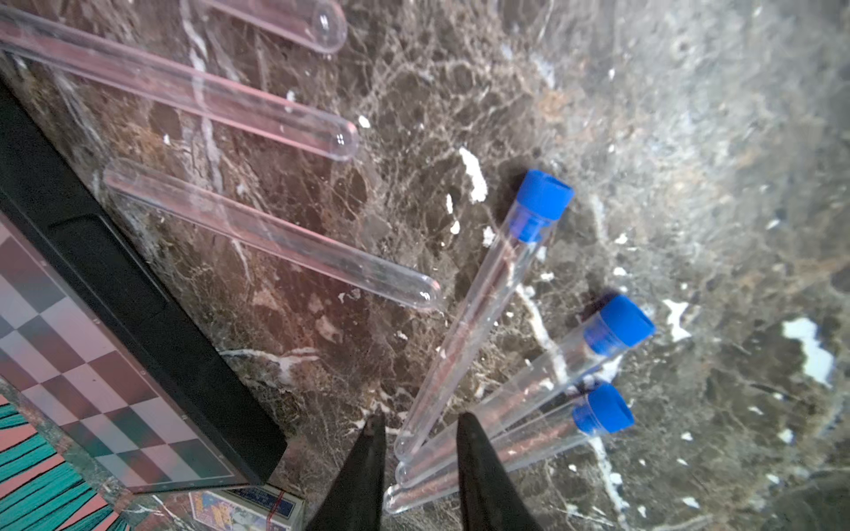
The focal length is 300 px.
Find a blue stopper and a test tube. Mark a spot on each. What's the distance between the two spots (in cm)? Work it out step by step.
Blue stopper: at (603, 413), depth ≈ 12.7 cm
Test tube: at (128, 69), depth ≈ 12.0 cm
Gap in the image plane ≈ 23.7 cm
Depth gap = 12.7 − 12.0 = 0.7 cm
Total distance = √(gap in the image plane² + depth gap²) = √(23.7² + 0.7²) = 23.7 cm
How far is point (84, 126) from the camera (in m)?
0.14
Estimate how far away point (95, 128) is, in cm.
13.5
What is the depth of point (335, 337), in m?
0.16
